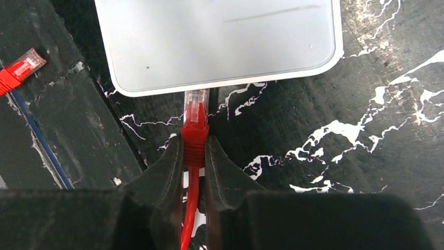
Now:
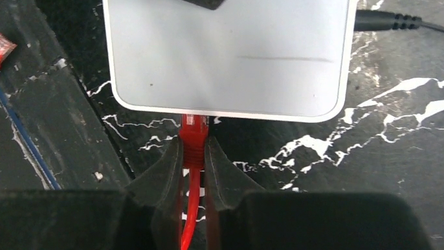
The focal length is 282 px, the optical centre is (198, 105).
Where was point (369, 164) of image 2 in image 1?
[408, 148]
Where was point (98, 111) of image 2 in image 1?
[116, 111]
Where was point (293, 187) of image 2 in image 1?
[324, 180]
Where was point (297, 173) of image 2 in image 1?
[328, 163]
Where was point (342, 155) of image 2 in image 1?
[377, 139]
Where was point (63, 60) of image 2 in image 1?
[80, 63]
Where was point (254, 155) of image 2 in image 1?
[280, 147]
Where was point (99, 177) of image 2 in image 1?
[118, 182]
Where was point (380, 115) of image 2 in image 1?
[416, 92]
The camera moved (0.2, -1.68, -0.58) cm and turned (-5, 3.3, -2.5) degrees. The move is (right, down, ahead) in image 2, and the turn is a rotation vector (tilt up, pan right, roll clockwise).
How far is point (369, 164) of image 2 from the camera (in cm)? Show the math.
Same point in image 1: (408, 148)
Lens distortion: small
Corrected for the turn = (408, 148) rotated by (5, -3.3, 2.5) degrees = (380, 130)
Parallax in y = 130 - 164 = -34 px
Pixels from centre = 130 - 105 = 25 px
Depth = (focal length * move down - pixels from centre * move ahead) / parallax = (282 * (-1.68) - 25 * (-0.58)) / (-34) = (-473.76 - (-14.5)) / (-34) = -459.26 / (-34) = 13.5 cm
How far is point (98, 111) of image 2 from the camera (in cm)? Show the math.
Same point in image 1: (116, 111)
Lens distortion: small
Corrected for the turn = (116, 111) rotated by (5, -3.3, 2.5) degrees = (98, 82)
Parallax in y = 82 - 111 = -29 px
Pixels from centre = 82 - 105 = -23 px
Depth = (focal length * move down - pixels from centre * move ahead) / parallax = (282 * (-1.68) - (-23) * (-0.58)) / (-29) = (-473.76 - 13.34) / (-29) = -487.1 / (-29) = 16.8 cm
